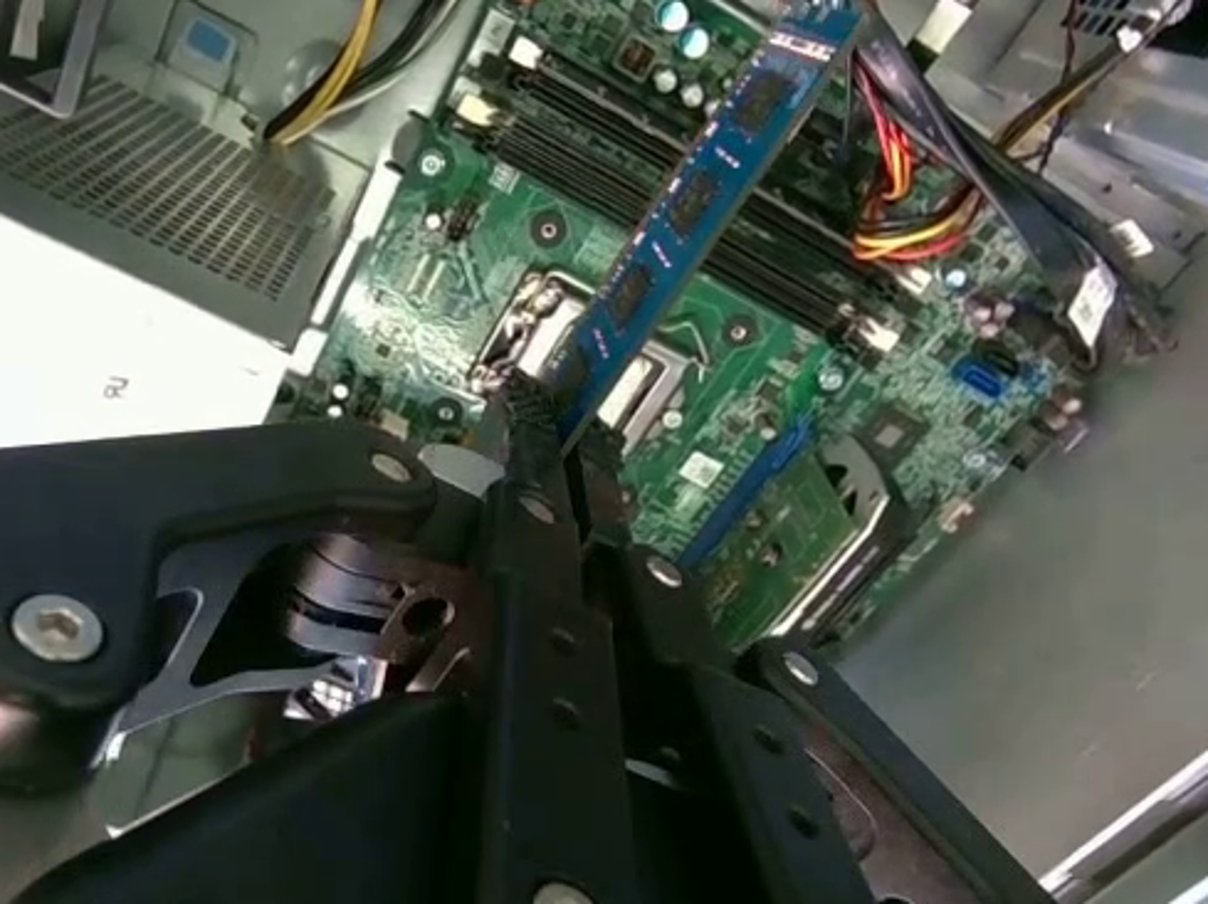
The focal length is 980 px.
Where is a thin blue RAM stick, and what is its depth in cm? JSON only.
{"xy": [784, 77], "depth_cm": 14.5}
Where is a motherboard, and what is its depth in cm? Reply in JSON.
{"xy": [823, 411], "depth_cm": 35.0}
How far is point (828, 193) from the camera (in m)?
0.299
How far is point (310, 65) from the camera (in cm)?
30.2
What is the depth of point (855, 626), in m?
0.401
